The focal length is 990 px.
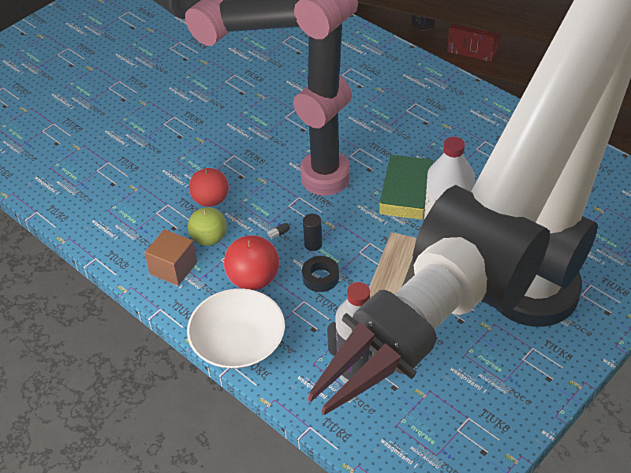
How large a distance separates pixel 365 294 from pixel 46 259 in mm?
1686

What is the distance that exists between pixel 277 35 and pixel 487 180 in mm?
957

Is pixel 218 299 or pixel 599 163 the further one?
pixel 218 299

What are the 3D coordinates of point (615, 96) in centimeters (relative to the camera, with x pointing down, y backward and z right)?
(-17.5, -124.2, 37.5)

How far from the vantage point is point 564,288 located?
57.66 inches

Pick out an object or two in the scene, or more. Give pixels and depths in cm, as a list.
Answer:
- cylinder [312, 232]: 154.1 cm
- block [170, 257]: 150.6 cm
- sponge [405, 187]: 161.7 cm

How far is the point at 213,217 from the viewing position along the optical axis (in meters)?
1.556

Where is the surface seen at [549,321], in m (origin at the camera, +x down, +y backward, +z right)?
(0.124, -1.450, 0.341)

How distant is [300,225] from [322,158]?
0.113 metres

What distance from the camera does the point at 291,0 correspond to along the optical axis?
55.52 inches

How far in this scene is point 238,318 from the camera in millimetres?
1488

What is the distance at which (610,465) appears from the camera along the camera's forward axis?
2290 millimetres

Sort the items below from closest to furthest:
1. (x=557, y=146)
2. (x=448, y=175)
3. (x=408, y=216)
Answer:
(x=557, y=146) < (x=448, y=175) < (x=408, y=216)

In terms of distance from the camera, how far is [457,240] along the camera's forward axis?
1.052 m

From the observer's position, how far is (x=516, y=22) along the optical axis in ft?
8.123

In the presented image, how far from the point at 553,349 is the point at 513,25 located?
1248mm

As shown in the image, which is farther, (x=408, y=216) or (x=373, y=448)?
(x=408, y=216)

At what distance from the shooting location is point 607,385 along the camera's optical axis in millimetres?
2432
